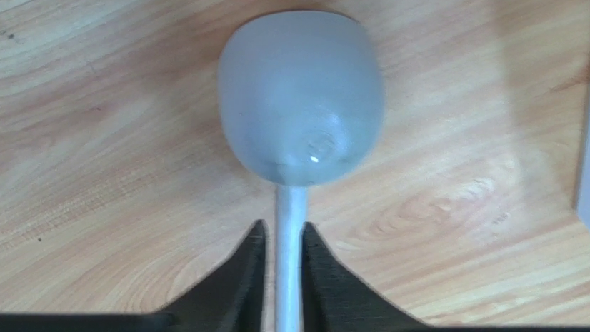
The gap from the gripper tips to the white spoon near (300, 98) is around 2.2 inches.
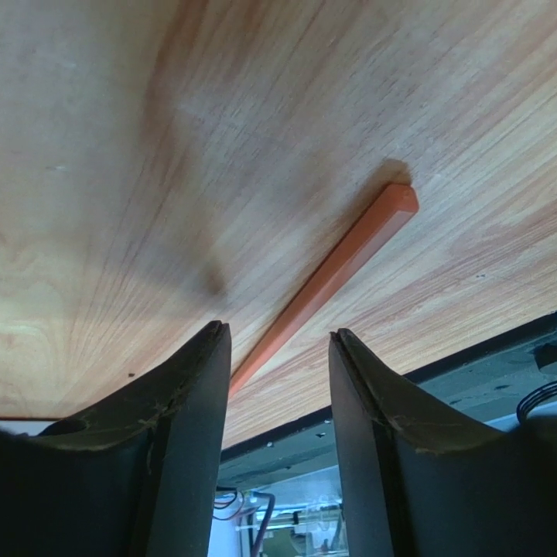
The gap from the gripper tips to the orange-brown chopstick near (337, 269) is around 1.3 inches.
